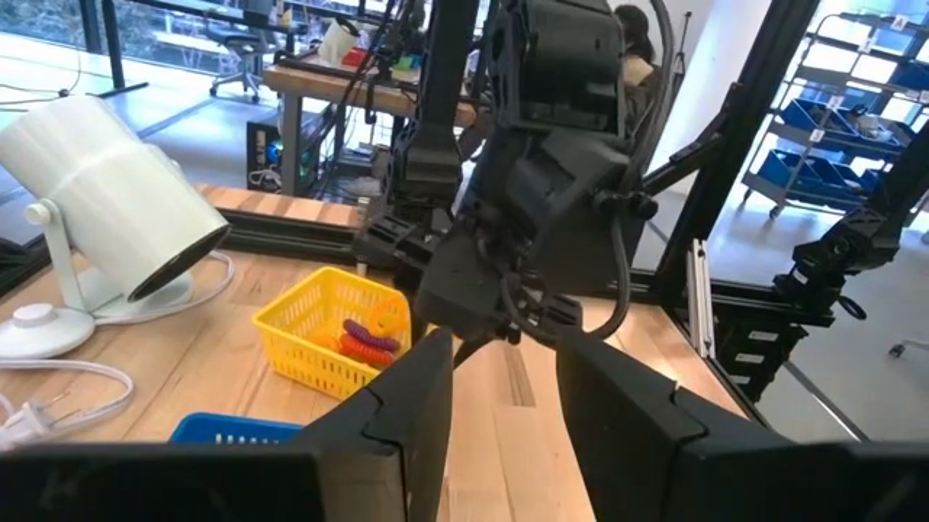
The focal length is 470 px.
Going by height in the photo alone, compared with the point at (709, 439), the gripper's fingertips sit higher.
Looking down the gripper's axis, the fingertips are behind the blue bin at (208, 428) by 13.8 cm.
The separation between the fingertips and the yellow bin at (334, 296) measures 39.2 cm.
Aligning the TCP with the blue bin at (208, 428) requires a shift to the left.
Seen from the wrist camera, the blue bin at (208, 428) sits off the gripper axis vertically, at 13.7 cm down.
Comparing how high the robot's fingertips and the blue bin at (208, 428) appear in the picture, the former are higher.
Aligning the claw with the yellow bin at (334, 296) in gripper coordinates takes 14.6 cm left and 13.6 cm down.
